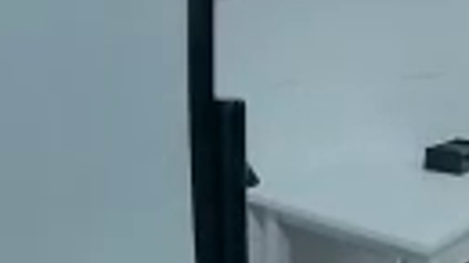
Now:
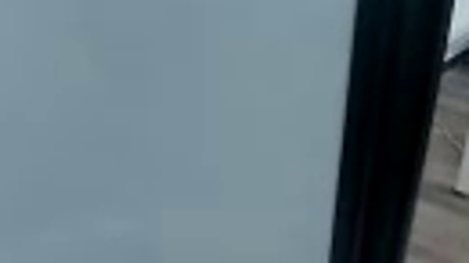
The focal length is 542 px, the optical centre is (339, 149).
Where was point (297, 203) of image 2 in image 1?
out of view
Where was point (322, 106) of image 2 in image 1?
out of view
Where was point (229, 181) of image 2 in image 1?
out of view
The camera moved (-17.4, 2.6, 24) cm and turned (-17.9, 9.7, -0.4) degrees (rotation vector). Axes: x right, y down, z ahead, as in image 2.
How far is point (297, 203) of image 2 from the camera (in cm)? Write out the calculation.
In image 1: out of view, so can't triangulate
Depth by eye: about 13.9 cm
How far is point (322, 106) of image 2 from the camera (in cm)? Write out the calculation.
In image 1: out of view, so can't triangulate
Depth by eye: about 13.5 cm
